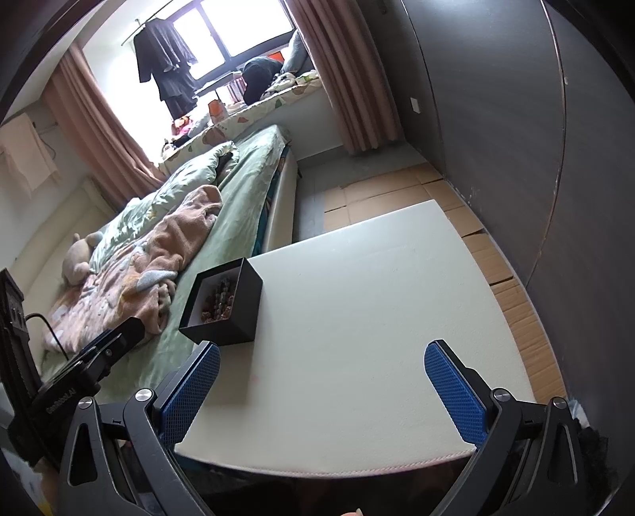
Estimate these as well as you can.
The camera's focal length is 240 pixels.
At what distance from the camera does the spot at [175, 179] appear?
Depth: 931 mm.
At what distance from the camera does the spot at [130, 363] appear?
Depth: 395 mm.
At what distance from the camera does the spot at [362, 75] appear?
Depth: 1151 mm.
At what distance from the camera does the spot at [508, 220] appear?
Depth: 618 mm.
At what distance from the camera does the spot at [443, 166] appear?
Depth: 1058 mm.
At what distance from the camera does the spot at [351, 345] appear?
Depth: 267 mm.
